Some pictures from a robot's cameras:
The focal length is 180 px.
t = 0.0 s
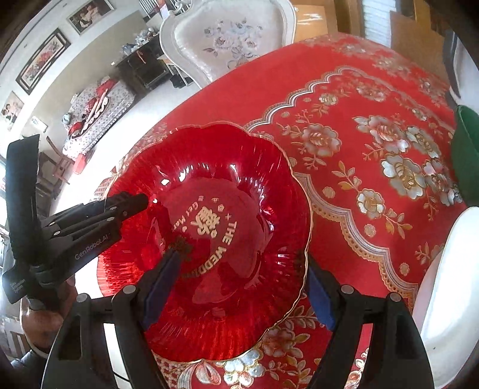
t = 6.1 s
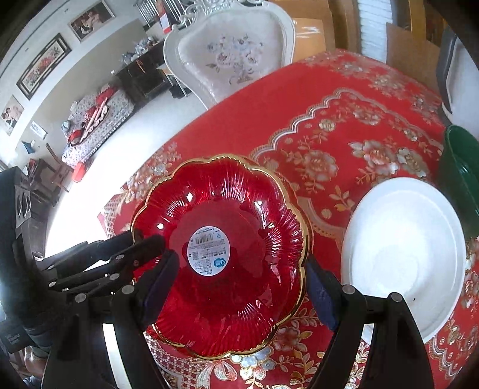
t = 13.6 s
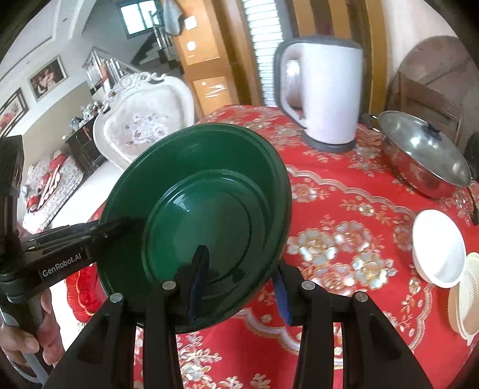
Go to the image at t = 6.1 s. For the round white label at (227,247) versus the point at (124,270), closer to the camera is the point at (124,270).
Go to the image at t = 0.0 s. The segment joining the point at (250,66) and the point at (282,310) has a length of 393 millimeters.
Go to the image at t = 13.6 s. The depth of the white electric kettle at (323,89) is 271 millimeters.
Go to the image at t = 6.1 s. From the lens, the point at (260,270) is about 134 millimeters away.
